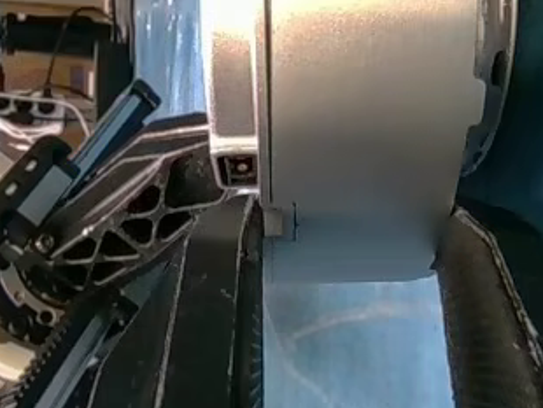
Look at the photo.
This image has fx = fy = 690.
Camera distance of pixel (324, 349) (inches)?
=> Roughly 7.2 in.
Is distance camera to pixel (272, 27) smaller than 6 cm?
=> No.
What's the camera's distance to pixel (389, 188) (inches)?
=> Maybe 3.4 in.
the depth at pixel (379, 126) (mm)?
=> Around 80 mm.
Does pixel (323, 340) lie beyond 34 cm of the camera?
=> No.
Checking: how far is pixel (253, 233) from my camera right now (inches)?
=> It's roughly 3.2 in from the lens.
